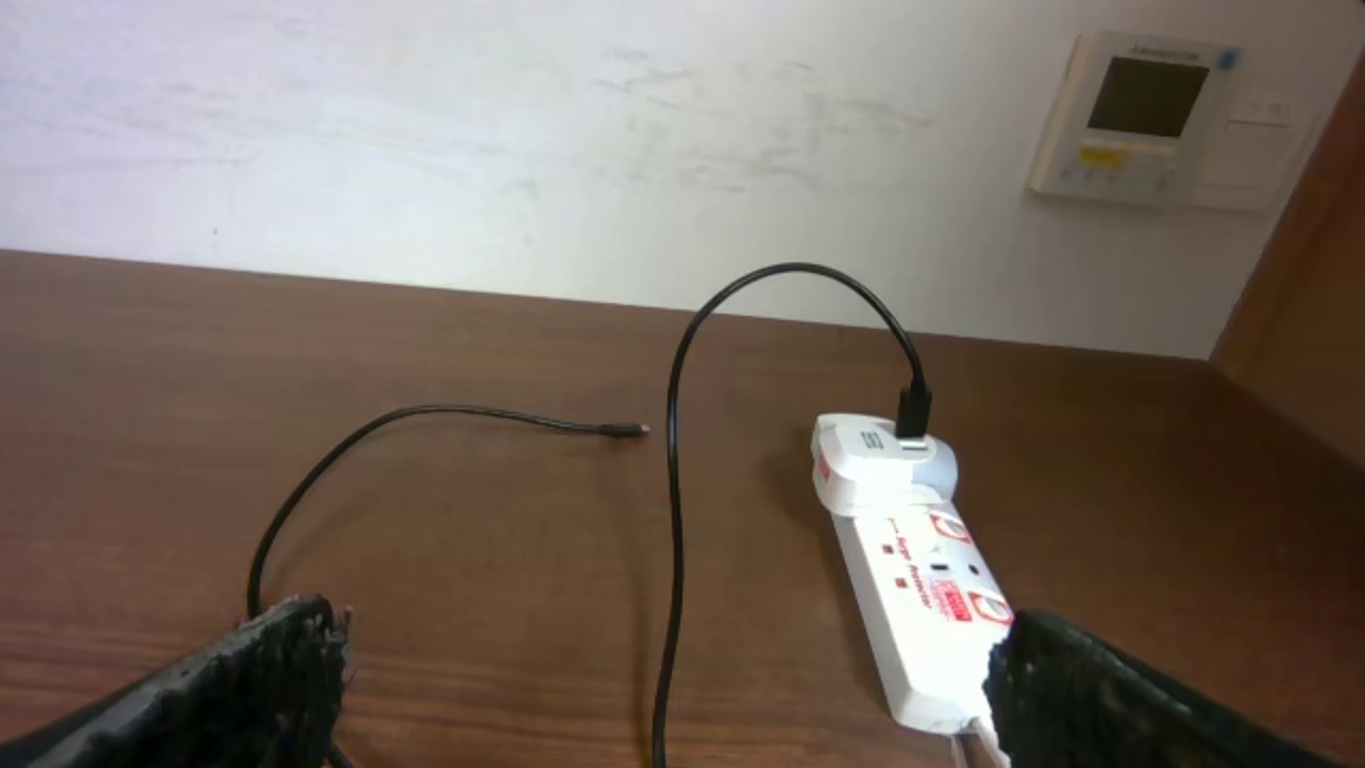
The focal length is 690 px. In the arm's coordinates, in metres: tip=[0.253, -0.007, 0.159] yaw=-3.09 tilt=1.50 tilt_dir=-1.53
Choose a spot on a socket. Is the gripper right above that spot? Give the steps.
Socket: pixel (918, 587)
Going straight down, the gripper lands: below the picture
Gap right in the picture ~ 0.125 m
Gap up in the picture ~ 0.166 m
Picture right, in the arm's axes = (cos(yaw), sin(yaw)) = (cos(-3.09), sin(-3.09)) = (-0.999, -0.052)
Picture up, in the arm's axes = (-sin(yaw), cos(yaw)) = (0.052, -0.999)
Move = gap right * picture right + gap up * picture up = 0.125 * (-0.999, -0.052) + 0.166 * (0.052, -0.999) = (-0.116, -0.172) m
New position = tip + move = (0.253, -0.007) + (-0.116, -0.172) = (0.137, -0.179) m
Distance to move = sqrt((-0.116)**2 + (-0.172)**2) = 0.207 m
Lined up (within 0.02 m)? 0.207 >= 0.02, so no
